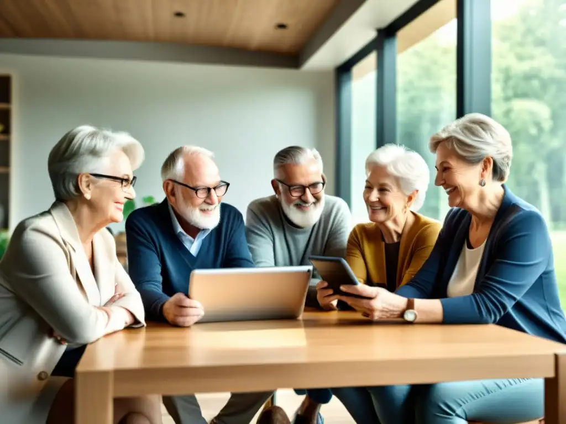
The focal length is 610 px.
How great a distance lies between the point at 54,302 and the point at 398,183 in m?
1.31

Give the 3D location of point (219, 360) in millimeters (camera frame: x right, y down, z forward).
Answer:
(-135, 318, 1307)

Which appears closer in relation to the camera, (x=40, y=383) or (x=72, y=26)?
(x=40, y=383)

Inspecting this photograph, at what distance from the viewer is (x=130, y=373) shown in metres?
1.23

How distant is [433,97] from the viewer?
4398 millimetres

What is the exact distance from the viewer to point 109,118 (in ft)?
21.4

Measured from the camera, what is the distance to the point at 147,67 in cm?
659

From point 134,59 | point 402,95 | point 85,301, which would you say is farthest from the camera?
point 134,59

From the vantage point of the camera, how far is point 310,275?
1.82m

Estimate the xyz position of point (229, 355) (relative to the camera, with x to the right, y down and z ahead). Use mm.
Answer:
(-120, 319, 1360)

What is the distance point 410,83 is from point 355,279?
11.3ft

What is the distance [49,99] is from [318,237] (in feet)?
15.7

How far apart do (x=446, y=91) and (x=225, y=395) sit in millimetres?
2449

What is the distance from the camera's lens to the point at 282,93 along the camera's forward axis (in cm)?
685

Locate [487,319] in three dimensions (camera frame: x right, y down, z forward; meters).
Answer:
(0.59, 0.31, 1.77)

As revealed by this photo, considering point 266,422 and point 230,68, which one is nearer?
point 266,422

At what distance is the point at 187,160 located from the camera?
2217 millimetres

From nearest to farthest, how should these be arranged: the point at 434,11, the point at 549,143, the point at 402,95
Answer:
the point at 549,143 < the point at 434,11 < the point at 402,95

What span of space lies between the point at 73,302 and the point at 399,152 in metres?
1.34

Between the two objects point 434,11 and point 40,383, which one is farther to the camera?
point 434,11

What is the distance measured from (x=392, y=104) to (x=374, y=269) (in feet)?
10.1

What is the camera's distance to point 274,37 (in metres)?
6.18

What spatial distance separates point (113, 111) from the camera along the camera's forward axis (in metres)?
6.52
